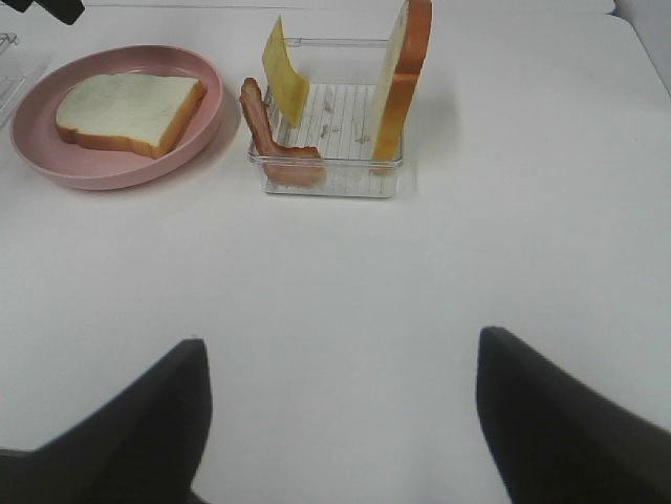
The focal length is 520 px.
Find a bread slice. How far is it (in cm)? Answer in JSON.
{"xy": [136, 112], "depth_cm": 51.8}
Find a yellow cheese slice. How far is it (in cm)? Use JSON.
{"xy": [289, 88], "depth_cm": 54.3}
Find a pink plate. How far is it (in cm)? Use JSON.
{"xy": [78, 167], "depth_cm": 50.1}
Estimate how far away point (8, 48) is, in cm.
58.2
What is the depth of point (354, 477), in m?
0.326
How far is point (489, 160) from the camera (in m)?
0.501
